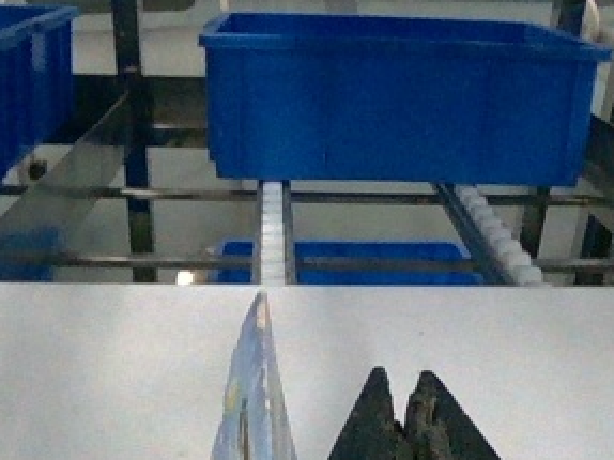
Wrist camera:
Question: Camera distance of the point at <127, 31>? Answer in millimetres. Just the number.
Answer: 1186

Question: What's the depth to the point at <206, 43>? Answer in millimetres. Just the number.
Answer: 931

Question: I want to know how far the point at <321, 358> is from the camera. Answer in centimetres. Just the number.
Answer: 53

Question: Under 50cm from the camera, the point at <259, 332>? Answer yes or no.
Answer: yes

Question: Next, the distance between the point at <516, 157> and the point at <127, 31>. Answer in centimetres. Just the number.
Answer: 57

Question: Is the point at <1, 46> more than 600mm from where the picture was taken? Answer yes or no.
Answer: yes

